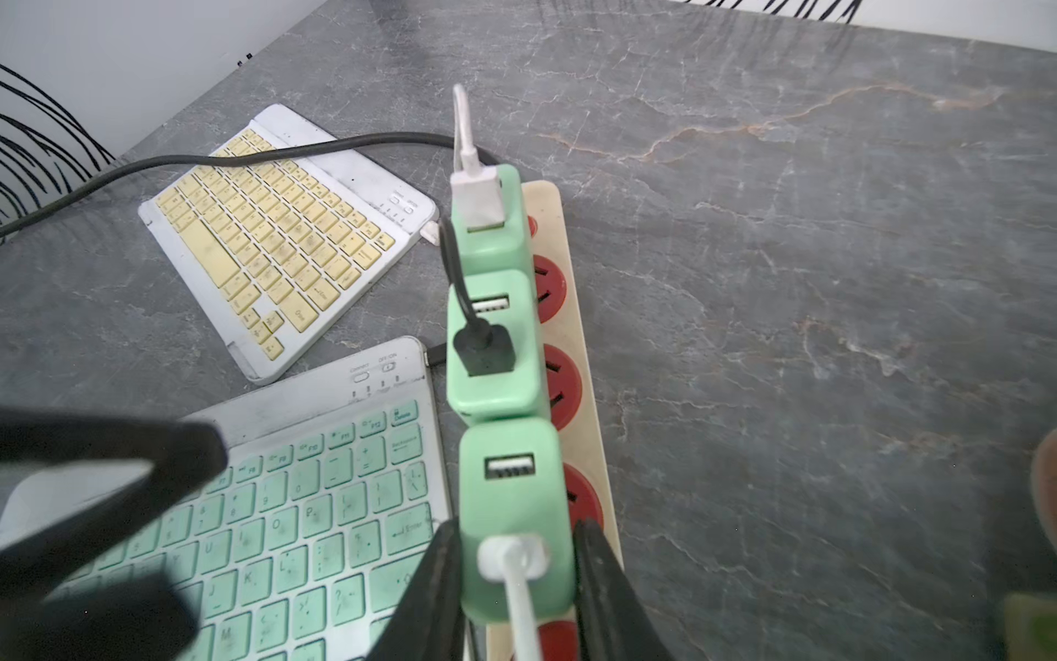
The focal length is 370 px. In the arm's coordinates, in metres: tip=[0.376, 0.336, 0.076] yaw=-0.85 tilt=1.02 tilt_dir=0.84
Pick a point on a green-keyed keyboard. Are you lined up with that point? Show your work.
Green-keyed keyboard: at (292, 549)
Spot straight below the gripper: (519, 540)
Error right in the image ≈ -0.113 m
Error up in the image ≈ 0.000 m
Image right, in the arm's axes = (cos(yaw), sin(yaw)) = (cos(-0.85), sin(-0.85)) = (0.660, -0.751)
Image up, in the arm's axes = (-sin(yaw), cos(yaw)) = (0.751, 0.660)
Move = error right × image right + error up × image up = -0.113 × (0.660, -0.751) + 0.000 × (0.751, 0.660) = (-0.075, 0.085) m
Goal = tip + move = (0.376, 0.336) + (-0.075, 0.085) = (0.301, 0.421) m
Length of the move = √((-0.075)² + 0.085²) = 0.113 m
Lined up (within 0.02 m)? 0.113 ≥ 0.02, so no
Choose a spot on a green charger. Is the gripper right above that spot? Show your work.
Green charger: at (512, 478)
Spot straight below the gripper: (519, 540)
Error right in the image ≈ 0.000 m
Error up in the image ≈ 0.011 m
Image right, in the arm's axes = (cos(yaw), sin(yaw)) = (cos(-0.85), sin(-0.85)) = (0.660, -0.751)
Image up, in the arm's axes = (-sin(yaw), cos(yaw)) = (0.751, 0.660)
Move = error right × image right + error up × image up = 0.000 × (0.660, -0.751) + 0.011 × (0.751, 0.660) = (0.008, 0.007) m
Goal = tip + move = (0.376, 0.336) + (0.008, 0.007) = (0.384, 0.343) m
Length of the move = √(0.008² + 0.007²) = 0.011 m
Lined up (within 0.02 m)? 0.011 < 0.02, so yes
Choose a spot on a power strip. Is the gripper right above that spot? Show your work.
Power strip: at (574, 411)
Spot straight below the gripper: (519, 540)
Error right in the image ≈ 0.015 m
Error up in the image ≈ 0.039 m
Image right, in the arm's axes = (cos(yaw), sin(yaw)) = (cos(-0.85), sin(-0.85)) = (0.660, -0.751)
Image up, in the arm's axes = (-sin(yaw), cos(yaw)) = (0.751, 0.660)
Move = error right × image right + error up × image up = 0.015 × (0.660, -0.751) + 0.039 × (0.751, 0.660) = (0.039, 0.014) m
Goal = tip + move = (0.376, 0.336) + (0.039, 0.014) = (0.415, 0.350) m
Length of the move = √(0.039² + 0.014²) = 0.041 m
Lined up (within 0.02 m)? 0.041 ≥ 0.02, so no
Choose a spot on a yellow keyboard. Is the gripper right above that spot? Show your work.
Yellow keyboard: at (284, 246)
Spot straight below the gripper: (519, 540)
Error right in the image ≈ -0.178 m
Error up in the image ≈ 0.171 m
Image right, in the arm's axes = (cos(yaw), sin(yaw)) = (cos(-0.85), sin(-0.85)) = (0.660, -0.751)
Image up, in the arm's axes = (-sin(yaw), cos(yaw)) = (0.751, 0.660)
Move = error right × image right + error up × image up = -0.178 × (0.660, -0.751) + 0.171 × (0.751, 0.660) = (0.011, 0.247) m
Goal = tip + move = (0.376, 0.336) + (0.011, 0.247) = (0.387, 0.583) m
Length of the move = √(0.011² + 0.247²) = 0.247 m
Lined up (within 0.02 m)? 0.247 ≥ 0.02, so no
